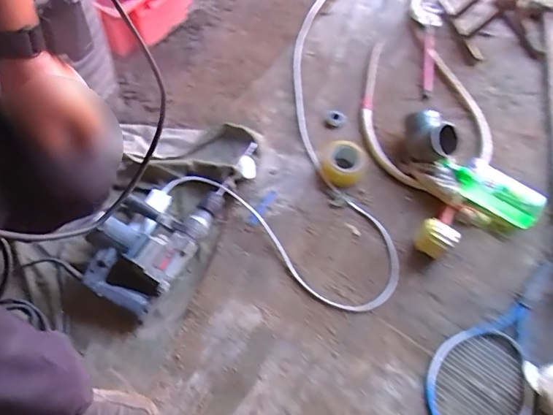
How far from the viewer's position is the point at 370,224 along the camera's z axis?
1.236m

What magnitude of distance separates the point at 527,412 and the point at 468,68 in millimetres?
994

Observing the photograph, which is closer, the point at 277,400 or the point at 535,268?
the point at 277,400

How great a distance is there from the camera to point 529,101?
1.443 metres

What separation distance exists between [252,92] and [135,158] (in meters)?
0.410

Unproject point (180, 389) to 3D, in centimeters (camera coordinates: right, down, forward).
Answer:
(-20.1, 38.3, 101.2)

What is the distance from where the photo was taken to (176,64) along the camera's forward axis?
4.897ft

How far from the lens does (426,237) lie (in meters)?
1.179

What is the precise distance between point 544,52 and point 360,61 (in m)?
0.584

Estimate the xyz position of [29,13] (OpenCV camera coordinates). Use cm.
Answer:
(-22.7, -17.8, 44.2)

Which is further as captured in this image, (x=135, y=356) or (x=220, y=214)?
(x=220, y=214)

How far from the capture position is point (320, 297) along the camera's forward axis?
1.133 metres

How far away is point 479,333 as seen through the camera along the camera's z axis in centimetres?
109.4

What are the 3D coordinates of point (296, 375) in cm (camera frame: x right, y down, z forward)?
(4.4, 36.5, 104.3)

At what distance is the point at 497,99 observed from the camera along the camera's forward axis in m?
1.463

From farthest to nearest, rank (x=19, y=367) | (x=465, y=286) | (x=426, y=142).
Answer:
(x=426, y=142), (x=465, y=286), (x=19, y=367)

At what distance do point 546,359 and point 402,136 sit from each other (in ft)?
2.175

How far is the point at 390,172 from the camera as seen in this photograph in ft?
4.326

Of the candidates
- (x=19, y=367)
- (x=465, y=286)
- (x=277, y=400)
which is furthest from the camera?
(x=465, y=286)

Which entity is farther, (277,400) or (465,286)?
(465,286)

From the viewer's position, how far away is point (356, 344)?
1.085m

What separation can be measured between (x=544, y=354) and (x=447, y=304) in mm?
224

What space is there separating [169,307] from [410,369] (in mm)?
558
